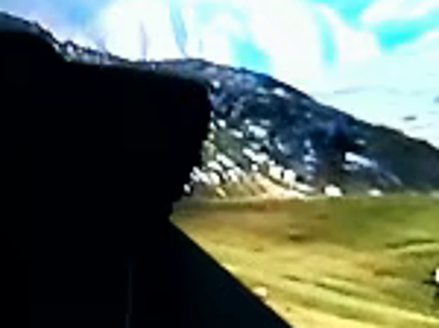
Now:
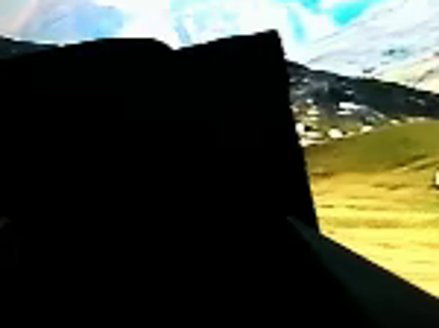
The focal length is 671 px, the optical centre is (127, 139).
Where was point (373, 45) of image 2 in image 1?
[423, 85]
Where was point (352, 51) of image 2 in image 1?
[395, 88]
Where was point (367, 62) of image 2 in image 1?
[410, 108]
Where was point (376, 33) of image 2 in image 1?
[430, 70]
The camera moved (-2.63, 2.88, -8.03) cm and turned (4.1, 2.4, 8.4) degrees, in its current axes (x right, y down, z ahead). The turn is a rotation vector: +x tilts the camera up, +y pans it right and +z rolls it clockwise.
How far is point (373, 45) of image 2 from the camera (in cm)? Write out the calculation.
Same point in image 1: (423, 85)
Lens distortion: small
With the camera's turn undone = (423, 85) rotated by (-4.1, -2.4, -8.4) degrees = (381, 94)
Disparity in y = 94 - 45 = 49 px
Pixels from centre = 94 - 139 = -45 px
Depth = (focal length * move down - pixels from centre * move ahead) / disparity = (671 * 2.88 - (-45) * (-8.03)) / 49 = (1932.48 - 361.35) / 49 = 1571.13 / 49 = 32.1 cm
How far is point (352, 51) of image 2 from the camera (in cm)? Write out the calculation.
Same point in image 1: (395, 88)
Lens distortion: small
With the camera's turn undone = (395, 88) rotated by (-4.1, -2.4, -8.4) degrees = (355, 101)
Disparity in y = 101 - 51 = 50 px
Pixels from centre = 101 - 139 = -38 px
Depth = (focal length * move down - pixels from centre * move ahead) / disparity = (671 * 2.88 - (-38) * (-8.03)) / 50 = (1932.48 - 305.14) / 50 = 1627.34 / 50 = 32.5 cm
